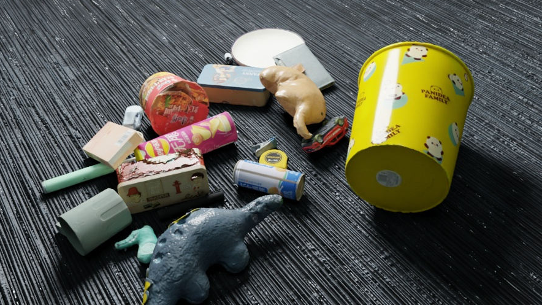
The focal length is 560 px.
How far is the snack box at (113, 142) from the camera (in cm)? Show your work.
Edge pixels: (82, 149), (143, 137)
True size parallel to the image plane ≈ 12.9 cm
Apparent size = √((143 − 82)² + (149 − 137)²) = 62 px
Depth = focal length × true size ÷ apparent size = 560 × 12.9 ÷ 62 = 116.5 cm
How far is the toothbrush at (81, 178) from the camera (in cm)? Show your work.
Edge pixels: (42, 189), (110, 167)
True size parallel to the image plane ≈ 14.8 cm
Apparent size = √((110 − 42)² + (189 − 167)²) = 71 px
Depth = focal length × true size ÷ apparent size = 560 × 14.8 ÷ 71 = 116.7 cm
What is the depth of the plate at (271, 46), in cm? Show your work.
Edge pixels: (233, 58), (302, 37)
True size parallel to the image plane ≈ 18.6 cm
Apparent size = √((302 − 233)² + (58 − 37)²) = 72 px
Depth = focal length × true size ÷ apparent size = 560 × 18.6 ÷ 72 = 144.7 cm
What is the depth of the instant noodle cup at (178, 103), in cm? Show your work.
Edge pixels: (144, 113), (204, 90)
True size parallel to the image plane ≈ 14.2 cm
Apparent size = √((204 − 144)² + (113 − 90)²) = 64 px
Depth = focal length × true size ÷ apparent size = 560 × 14.2 ÷ 64 = 124.2 cm
